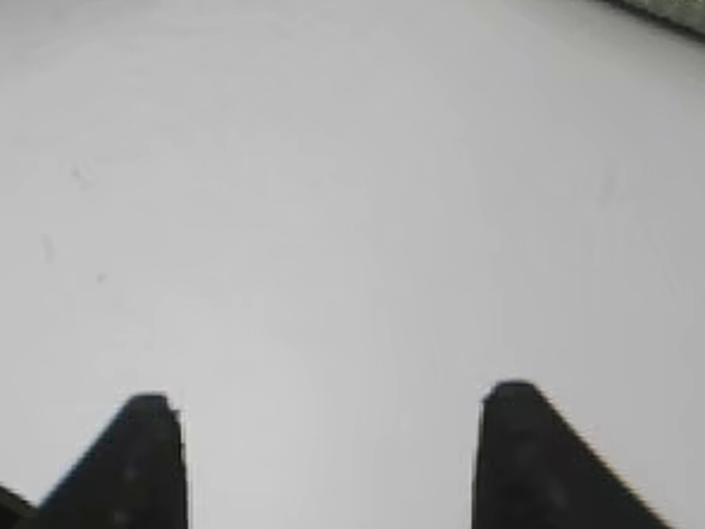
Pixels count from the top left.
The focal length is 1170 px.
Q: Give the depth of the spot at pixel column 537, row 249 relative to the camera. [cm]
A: 42.2
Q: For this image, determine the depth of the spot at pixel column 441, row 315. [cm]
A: 40.2
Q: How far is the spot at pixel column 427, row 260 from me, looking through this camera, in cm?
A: 41.5
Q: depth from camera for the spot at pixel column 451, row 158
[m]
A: 0.445
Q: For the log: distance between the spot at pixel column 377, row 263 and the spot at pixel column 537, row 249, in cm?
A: 5.9
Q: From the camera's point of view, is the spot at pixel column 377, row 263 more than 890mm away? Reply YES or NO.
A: NO
